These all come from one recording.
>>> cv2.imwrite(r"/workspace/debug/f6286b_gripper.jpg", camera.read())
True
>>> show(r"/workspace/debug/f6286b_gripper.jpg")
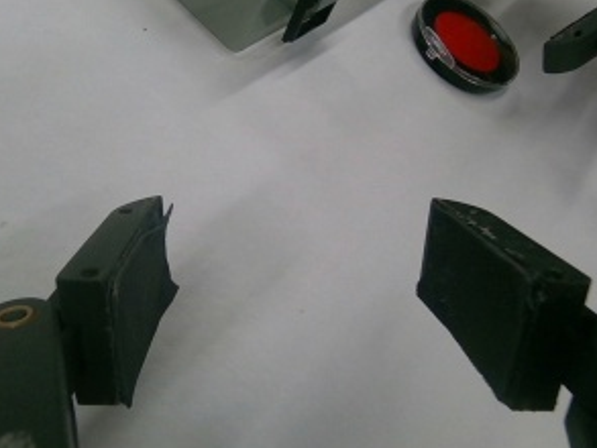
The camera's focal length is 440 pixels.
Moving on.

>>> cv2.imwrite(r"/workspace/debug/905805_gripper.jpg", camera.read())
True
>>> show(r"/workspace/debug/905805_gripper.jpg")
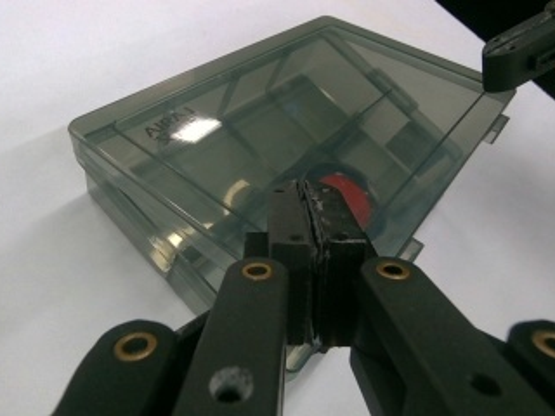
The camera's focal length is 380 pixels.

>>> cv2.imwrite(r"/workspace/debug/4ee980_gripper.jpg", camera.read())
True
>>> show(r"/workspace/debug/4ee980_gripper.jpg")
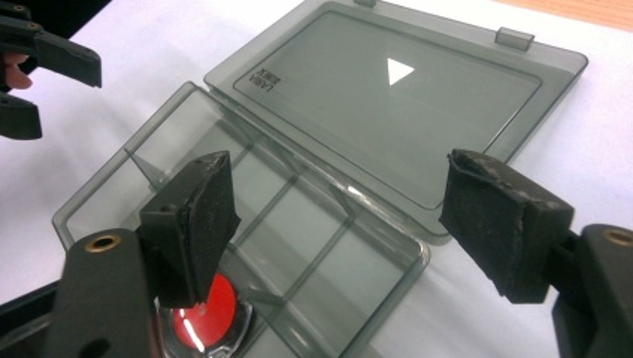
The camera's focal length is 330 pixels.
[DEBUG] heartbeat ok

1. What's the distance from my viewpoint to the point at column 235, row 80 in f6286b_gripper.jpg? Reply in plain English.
Its depth is about 173 millimeters.
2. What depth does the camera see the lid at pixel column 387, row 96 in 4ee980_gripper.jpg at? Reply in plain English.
It's roughly 217 millimeters from the lens.
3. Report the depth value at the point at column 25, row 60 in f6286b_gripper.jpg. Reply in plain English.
The depth is 139 millimeters.
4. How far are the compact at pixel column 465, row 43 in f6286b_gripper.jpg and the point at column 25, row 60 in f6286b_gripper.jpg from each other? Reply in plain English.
Just about 207 millimeters.
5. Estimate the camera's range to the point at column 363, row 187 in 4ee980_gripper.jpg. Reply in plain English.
Roughly 193 millimeters from the viewpoint.
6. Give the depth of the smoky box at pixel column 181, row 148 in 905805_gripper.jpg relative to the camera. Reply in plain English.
Depth: 212 millimeters.
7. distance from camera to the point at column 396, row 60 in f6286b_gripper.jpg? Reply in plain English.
221 millimeters, roughly.
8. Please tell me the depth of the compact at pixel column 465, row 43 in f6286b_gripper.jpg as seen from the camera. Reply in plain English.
239 millimeters, roughly.
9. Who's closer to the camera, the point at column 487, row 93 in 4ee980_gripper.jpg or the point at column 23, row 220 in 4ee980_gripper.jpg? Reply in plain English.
Pretty sure it's the point at column 487, row 93 in 4ee980_gripper.jpg.
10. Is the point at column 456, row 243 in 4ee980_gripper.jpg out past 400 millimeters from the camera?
no
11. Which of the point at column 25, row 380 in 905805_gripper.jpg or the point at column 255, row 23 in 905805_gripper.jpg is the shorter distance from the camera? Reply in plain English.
The point at column 25, row 380 in 905805_gripper.jpg is the nearer one.
